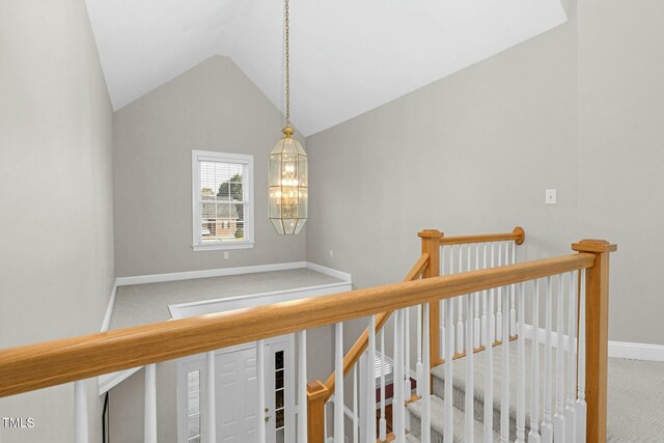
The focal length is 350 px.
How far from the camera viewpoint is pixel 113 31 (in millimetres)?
2988

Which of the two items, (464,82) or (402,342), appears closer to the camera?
(402,342)

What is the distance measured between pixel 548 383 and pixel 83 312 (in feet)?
8.40

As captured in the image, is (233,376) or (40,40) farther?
(233,376)

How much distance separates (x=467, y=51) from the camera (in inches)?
130

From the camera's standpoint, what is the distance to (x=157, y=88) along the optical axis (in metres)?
5.24

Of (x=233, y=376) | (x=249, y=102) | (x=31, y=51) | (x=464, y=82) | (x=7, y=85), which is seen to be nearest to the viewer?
(x=7, y=85)

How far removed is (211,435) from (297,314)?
307mm

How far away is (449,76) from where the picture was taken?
362cm

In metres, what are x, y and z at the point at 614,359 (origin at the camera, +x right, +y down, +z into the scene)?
(2.02, 0.98, 2.50)

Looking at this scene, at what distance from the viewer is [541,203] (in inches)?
113

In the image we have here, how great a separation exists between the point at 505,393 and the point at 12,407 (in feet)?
5.44

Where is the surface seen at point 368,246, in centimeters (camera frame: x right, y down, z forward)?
(52, 35, 497)

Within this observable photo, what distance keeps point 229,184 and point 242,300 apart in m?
2.26

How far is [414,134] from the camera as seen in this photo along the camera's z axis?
4.12m

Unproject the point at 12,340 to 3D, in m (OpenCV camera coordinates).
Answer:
(-1.03, 0.39, 1.14)

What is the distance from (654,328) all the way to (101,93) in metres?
4.99

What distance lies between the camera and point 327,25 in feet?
12.9

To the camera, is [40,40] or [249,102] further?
[249,102]

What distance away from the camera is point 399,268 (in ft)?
14.4

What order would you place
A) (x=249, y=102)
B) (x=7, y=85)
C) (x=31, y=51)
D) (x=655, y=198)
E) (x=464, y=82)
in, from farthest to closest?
(x=249, y=102), (x=464, y=82), (x=655, y=198), (x=31, y=51), (x=7, y=85)

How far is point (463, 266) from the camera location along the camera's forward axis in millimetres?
3312

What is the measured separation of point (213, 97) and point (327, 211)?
2624 millimetres
